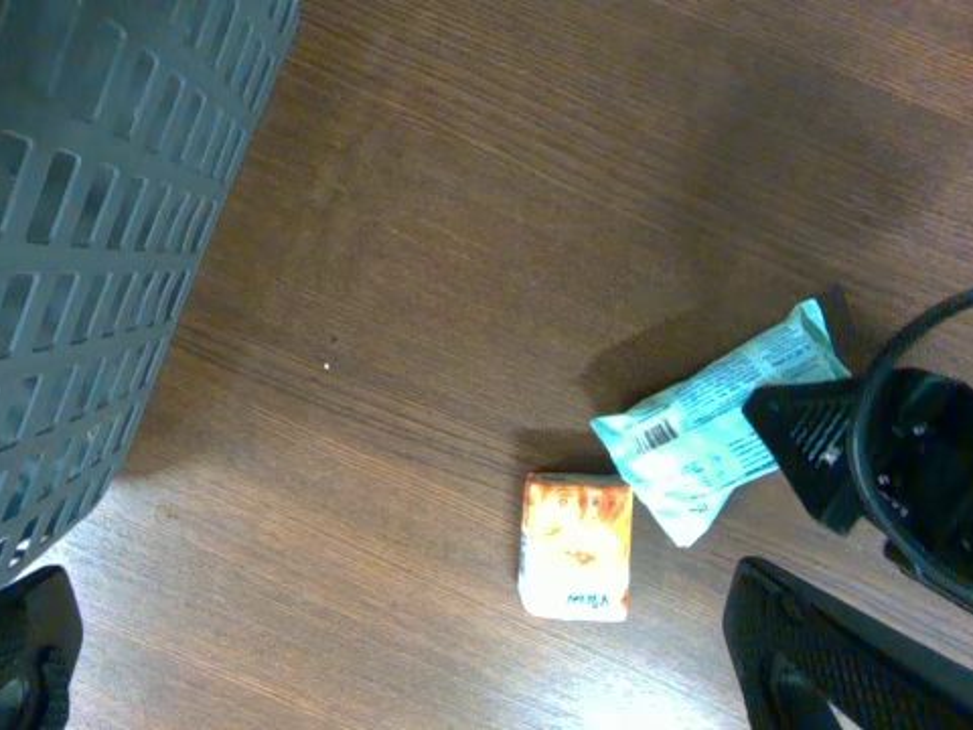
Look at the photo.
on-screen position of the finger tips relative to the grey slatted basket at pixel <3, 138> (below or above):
below
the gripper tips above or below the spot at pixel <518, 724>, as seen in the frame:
above
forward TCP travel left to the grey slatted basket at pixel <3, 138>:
3 in
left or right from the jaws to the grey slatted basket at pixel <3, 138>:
left
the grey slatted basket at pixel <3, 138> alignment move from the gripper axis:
left by 4 in, up by 2 in
